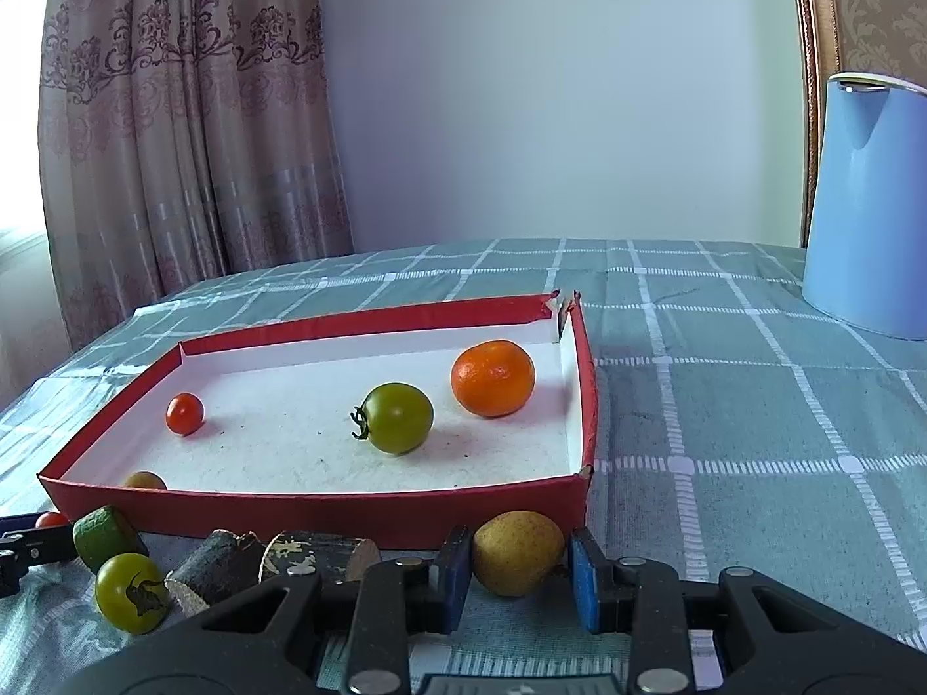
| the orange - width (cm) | 4.3 |
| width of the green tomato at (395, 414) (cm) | 3.5 |
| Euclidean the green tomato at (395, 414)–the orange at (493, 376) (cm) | 5.4 |
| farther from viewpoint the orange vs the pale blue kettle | pale blue kettle |
